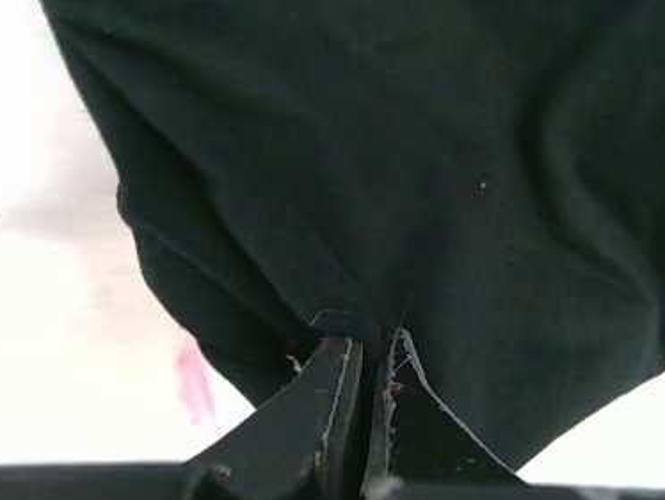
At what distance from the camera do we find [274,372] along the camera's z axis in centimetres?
15.8

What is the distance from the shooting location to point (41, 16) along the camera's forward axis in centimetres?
28.7

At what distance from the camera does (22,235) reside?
0.948 ft

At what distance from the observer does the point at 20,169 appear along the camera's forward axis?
0.942ft

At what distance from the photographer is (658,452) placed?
0.561 m

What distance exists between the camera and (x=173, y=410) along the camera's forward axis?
1.078 feet

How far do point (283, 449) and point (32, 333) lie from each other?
0.241 metres

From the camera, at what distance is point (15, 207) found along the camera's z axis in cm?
28.7

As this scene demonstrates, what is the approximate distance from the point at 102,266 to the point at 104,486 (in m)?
0.287

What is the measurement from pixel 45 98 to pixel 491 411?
8.46 inches

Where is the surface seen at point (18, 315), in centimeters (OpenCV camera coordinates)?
(-12.5, 2.6, 29.0)

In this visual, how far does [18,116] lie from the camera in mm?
285

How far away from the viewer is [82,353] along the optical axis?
305mm

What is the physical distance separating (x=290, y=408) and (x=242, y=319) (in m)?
0.063

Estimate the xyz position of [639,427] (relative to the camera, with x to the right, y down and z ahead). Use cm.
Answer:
(24.8, 14.4, 54.1)

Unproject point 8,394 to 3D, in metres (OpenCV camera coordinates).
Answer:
(-0.130, 0.058, 0.291)

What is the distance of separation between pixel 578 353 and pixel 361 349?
4.00 inches
